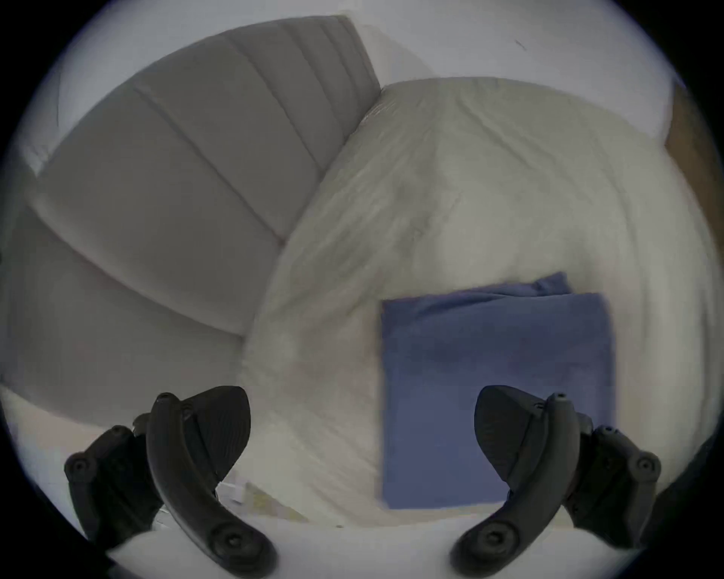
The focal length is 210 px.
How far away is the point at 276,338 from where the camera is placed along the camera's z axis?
0.796 ft

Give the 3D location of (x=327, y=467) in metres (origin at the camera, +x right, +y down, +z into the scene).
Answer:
(-0.035, 0.177, 0.165)

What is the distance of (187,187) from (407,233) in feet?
0.838

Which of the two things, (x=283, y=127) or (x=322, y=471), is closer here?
(x=322, y=471)

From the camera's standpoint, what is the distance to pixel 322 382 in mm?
203

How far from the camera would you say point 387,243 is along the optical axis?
252 millimetres

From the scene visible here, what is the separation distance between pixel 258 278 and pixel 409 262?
0.205 m

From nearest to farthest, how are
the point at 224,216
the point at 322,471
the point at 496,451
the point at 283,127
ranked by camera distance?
the point at 496,451
the point at 322,471
the point at 224,216
the point at 283,127

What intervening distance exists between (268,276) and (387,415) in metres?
0.241

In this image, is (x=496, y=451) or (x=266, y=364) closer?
(x=496, y=451)

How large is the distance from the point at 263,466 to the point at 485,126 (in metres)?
0.670

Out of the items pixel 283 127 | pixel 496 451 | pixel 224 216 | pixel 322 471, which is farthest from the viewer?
pixel 283 127

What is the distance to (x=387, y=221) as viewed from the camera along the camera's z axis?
10.52 inches

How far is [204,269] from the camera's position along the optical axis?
198 mm

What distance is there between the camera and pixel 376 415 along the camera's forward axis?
0.571ft

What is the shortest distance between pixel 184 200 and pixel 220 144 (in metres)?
0.079

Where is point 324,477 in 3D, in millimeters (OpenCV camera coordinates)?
(-38, 189, 160)

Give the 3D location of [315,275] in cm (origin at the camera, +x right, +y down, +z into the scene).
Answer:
(-5.8, -1.9, 26.5)

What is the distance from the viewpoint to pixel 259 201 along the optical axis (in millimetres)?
254

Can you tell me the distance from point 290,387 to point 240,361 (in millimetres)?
92

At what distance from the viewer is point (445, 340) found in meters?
0.171

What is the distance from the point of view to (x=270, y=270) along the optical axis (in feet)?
0.971

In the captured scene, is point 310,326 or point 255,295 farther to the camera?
point 255,295
